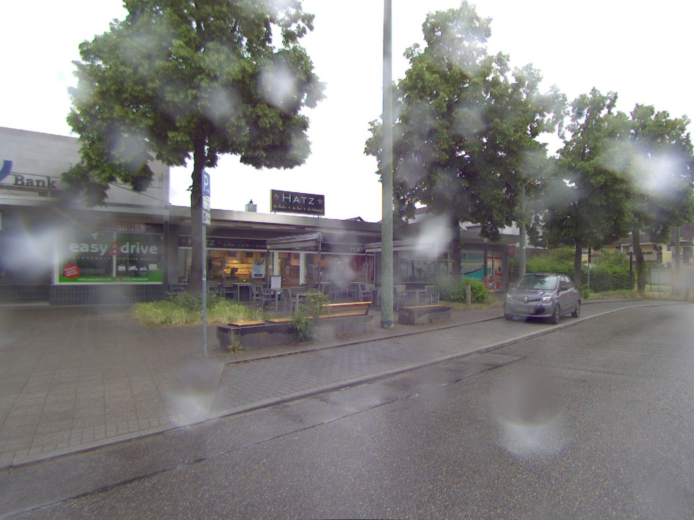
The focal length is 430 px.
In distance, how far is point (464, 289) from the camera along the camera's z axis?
1744cm

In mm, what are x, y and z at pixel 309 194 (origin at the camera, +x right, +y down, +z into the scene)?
(-1832, -3089, 21181)

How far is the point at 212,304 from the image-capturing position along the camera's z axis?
43.3 feet

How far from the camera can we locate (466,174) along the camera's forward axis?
19.4 m

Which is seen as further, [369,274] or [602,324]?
[369,274]

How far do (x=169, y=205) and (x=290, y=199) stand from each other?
18.0 ft

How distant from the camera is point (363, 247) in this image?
20.0m

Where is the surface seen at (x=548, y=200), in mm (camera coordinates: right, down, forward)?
(11187, -3153, 23362)

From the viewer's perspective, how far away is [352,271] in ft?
85.4

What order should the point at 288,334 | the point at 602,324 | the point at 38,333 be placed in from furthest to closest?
the point at 602,324 > the point at 38,333 > the point at 288,334

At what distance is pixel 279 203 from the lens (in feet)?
66.5

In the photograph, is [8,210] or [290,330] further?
[8,210]

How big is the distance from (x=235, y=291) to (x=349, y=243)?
6811mm

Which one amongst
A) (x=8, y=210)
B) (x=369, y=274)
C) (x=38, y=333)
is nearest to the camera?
(x=38, y=333)

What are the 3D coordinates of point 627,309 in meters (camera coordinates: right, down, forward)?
(11.26, 1.90, 16.74)

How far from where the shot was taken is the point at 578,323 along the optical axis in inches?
494

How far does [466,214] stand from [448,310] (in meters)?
5.85

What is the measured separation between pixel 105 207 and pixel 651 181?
1036 inches

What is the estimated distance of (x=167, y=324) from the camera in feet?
36.8

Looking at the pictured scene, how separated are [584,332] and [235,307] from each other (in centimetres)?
980

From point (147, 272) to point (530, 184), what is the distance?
2118cm

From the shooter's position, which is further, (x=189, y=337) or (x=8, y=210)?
(x=8, y=210)

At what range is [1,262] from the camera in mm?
17236
